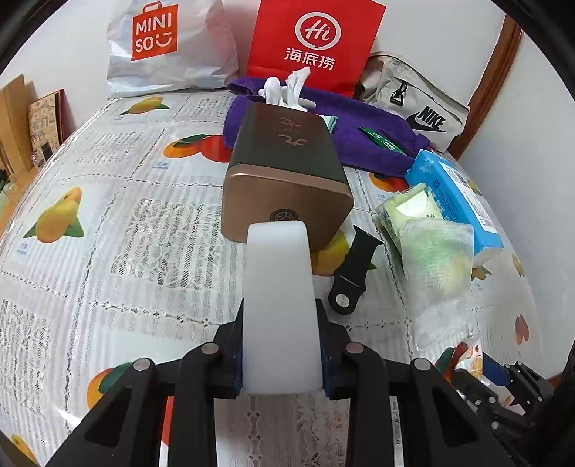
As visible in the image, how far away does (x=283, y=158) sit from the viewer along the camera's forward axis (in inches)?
5.31

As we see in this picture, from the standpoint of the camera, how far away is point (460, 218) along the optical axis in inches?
7.93

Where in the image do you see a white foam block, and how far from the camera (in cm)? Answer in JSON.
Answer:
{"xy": [279, 305], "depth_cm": 9.1}

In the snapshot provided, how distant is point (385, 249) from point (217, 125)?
0.244m

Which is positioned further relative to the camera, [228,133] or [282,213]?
[228,133]

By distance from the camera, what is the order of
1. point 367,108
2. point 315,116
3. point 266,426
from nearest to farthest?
point 266,426 < point 315,116 < point 367,108

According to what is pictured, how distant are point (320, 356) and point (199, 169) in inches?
7.53

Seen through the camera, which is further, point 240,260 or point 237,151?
point 240,260

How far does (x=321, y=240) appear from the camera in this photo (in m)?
0.166

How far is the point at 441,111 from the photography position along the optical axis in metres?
0.407

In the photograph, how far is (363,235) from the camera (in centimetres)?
20.1

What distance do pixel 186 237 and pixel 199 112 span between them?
221 millimetres

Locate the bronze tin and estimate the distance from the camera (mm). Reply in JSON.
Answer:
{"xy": [288, 183], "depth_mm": 125}

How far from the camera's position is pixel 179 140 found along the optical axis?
22.5 cm

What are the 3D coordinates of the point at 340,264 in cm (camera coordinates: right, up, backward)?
(4.2, -2.4, -17.5)

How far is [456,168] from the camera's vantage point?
0.484 meters

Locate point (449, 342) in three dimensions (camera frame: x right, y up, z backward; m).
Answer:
(0.152, -0.098, -0.152)

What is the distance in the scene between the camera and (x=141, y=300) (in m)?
0.116

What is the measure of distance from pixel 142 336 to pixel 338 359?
0.109 meters
